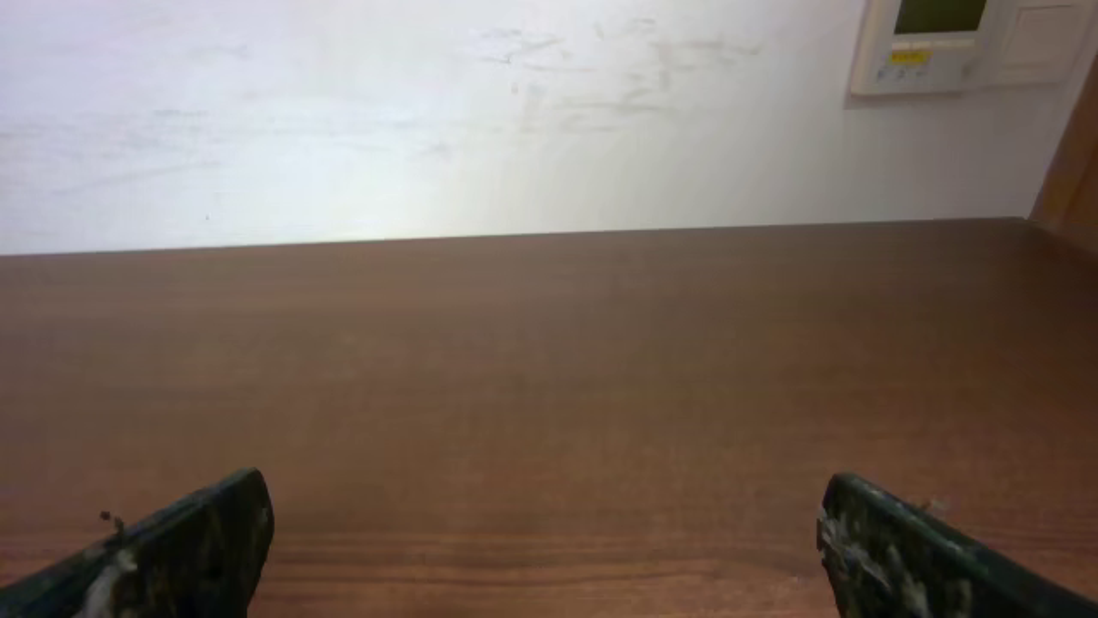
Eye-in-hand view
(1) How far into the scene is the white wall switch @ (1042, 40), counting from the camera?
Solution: About 21.1 in.
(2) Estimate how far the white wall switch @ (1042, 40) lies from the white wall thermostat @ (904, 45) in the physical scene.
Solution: About 5.5 in.
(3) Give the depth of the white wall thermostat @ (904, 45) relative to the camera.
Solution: About 20.7 in.
